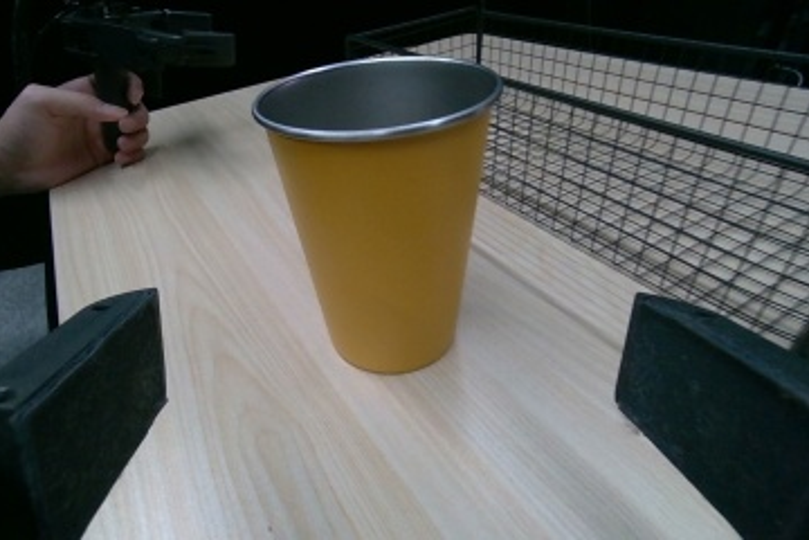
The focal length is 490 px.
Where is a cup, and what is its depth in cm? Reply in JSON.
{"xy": [403, 246], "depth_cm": 16.4}
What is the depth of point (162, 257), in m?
0.310
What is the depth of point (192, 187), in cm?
38.8
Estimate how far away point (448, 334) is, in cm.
20.9
